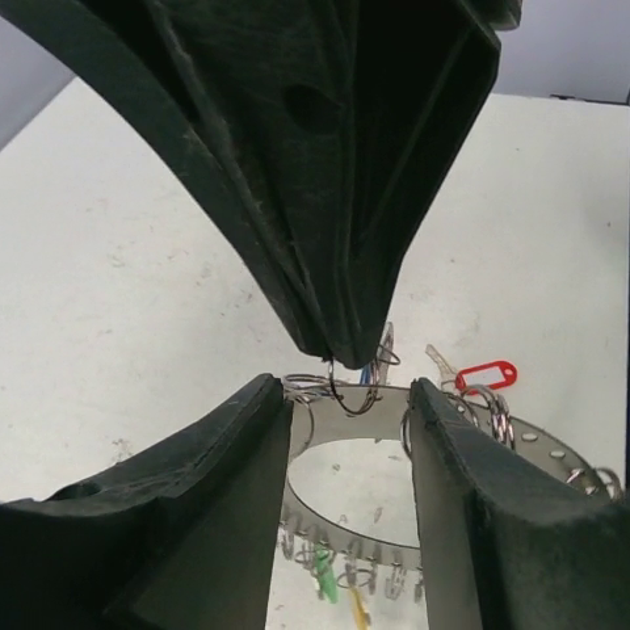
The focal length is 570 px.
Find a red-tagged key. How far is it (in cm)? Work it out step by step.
Pixel: (496, 374)
Endpoints: (457, 384), (516, 370)
Apparent span = √((516 − 457)² + (384 − 370)²) = 61 px
Real span ≈ 4.8 cm
Depth = focal length × real span / apparent span = 570 × 4.8 / 61 = 44.9 cm
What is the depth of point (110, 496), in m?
0.068
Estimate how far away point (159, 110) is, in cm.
8.7
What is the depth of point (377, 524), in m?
0.378
